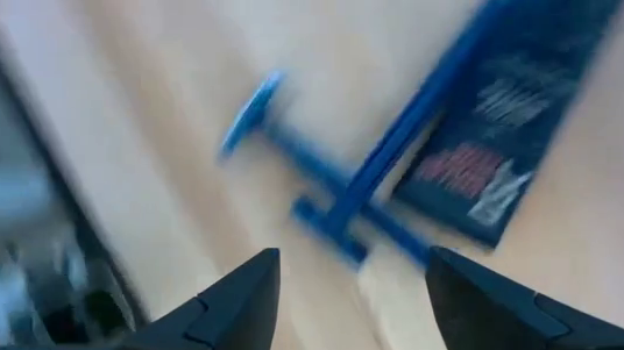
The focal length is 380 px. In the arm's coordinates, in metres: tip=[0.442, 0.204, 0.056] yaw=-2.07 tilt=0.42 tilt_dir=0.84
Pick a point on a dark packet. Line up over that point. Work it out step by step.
Dark packet: pixel (465, 181)
Spot straight below the gripper: (407, 216)
Gap right in the image ≈ 0.023 m
Gap up in the image ≈ 0.018 m
Image right, in the arm's axes = (cos(yaw), sin(yaw)) = (cos(-2.07), sin(-2.07)) = (-0.479, -0.878)
Image up, in the arm's axes = (-sin(yaw), cos(yaw)) = (0.878, -0.479)
Move = gap right · image right + gap up · image up = 0.023 · (-0.479, -0.878) + 0.018 · (0.878, -0.479) = (0.005, -0.029) m
New position = tip + move = (0.442, 0.204) + (0.005, -0.029) = (0.447, 0.175) m
Length of the move = √(0.005² + (-0.029)²) = 0.029 m
Lined up to begin with (within 0.02 m)? 0.029 ≥ 0.02, so no
